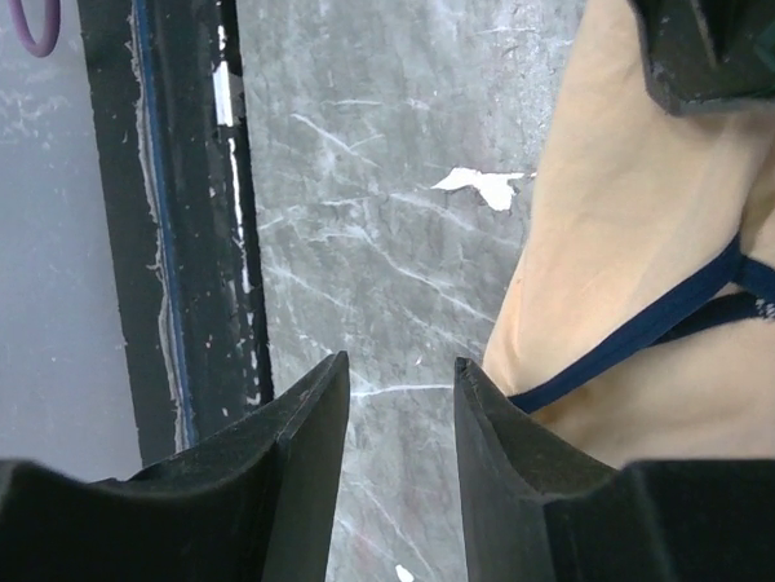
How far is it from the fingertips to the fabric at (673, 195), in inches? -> 4 in
